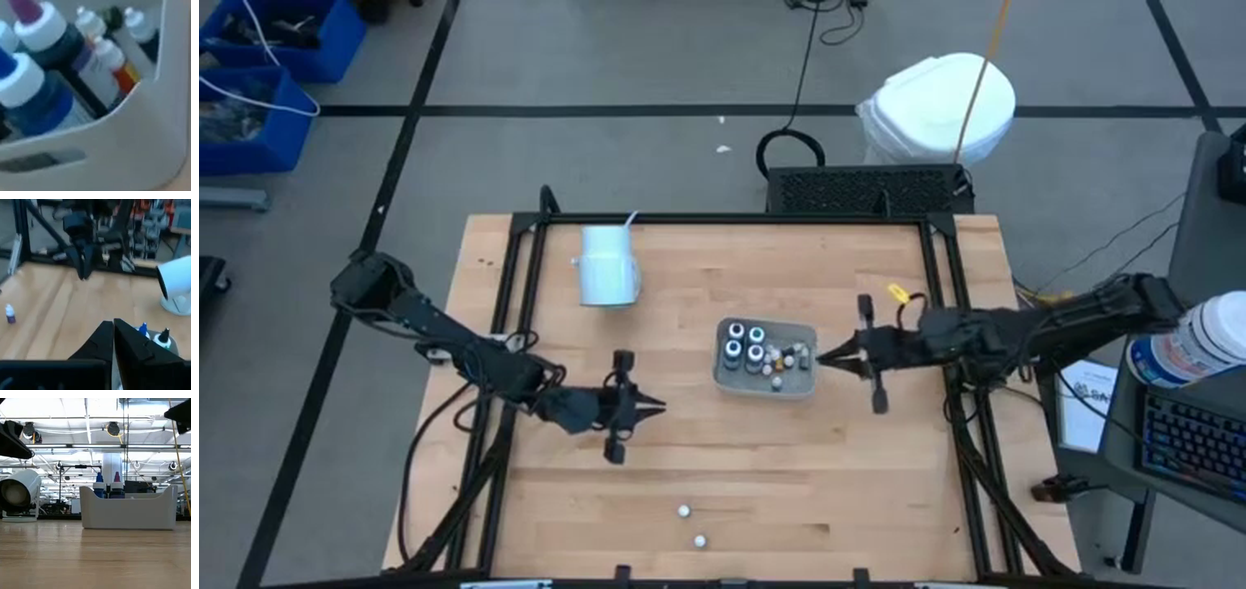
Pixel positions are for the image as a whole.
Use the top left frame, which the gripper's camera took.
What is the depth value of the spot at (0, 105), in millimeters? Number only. 253
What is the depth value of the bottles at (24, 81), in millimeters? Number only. 230
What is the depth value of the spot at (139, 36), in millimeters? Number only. 306
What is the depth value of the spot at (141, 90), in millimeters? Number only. 212
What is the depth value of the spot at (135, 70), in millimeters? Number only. 318
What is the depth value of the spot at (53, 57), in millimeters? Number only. 258
